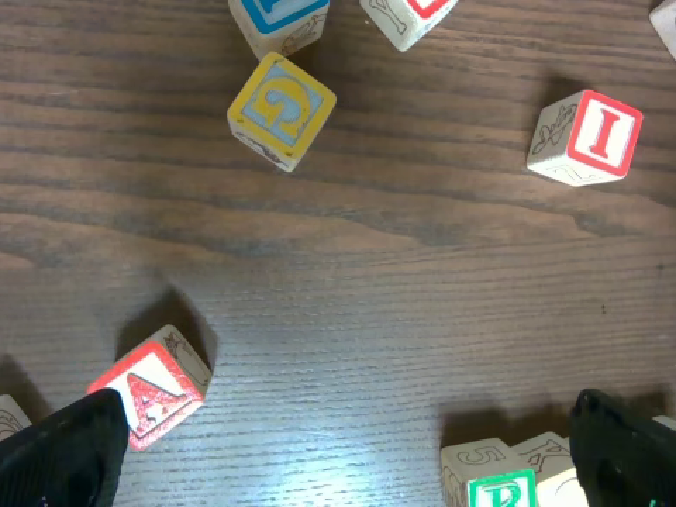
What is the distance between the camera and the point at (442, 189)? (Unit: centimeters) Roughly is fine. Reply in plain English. The estimated depth of the point at (442, 189) from the camera is 21 centimeters.
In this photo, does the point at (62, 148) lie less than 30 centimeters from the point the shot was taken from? yes
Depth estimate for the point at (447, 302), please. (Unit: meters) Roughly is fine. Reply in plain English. From where the picture was taken, the point at (447, 302) is about 0.21 meters away.
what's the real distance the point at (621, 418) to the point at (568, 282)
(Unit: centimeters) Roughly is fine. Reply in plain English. The distance of the point at (621, 418) from the point at (568, 282) is about 16 centimeters.
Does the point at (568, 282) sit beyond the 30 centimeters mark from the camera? no
